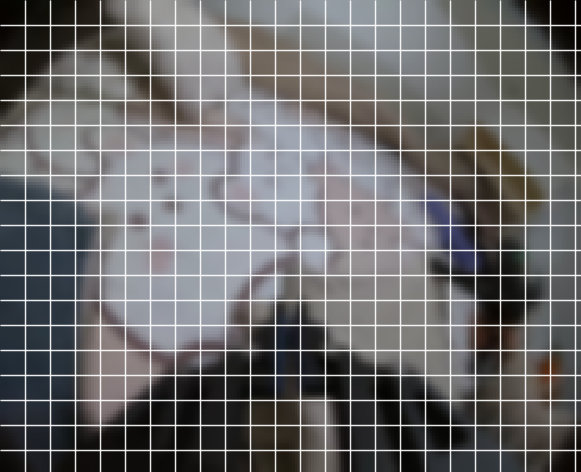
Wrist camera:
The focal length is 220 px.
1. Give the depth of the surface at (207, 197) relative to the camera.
283 millimeters
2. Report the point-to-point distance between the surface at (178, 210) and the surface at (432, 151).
1324 millimeters
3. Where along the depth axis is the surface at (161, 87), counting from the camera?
283 millimeters
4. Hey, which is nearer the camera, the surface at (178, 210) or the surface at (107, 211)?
the surface at (107, 211)
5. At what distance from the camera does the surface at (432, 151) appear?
996 millimeters
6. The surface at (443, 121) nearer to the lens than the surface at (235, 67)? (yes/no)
no
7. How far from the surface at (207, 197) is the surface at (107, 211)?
140 millimeters
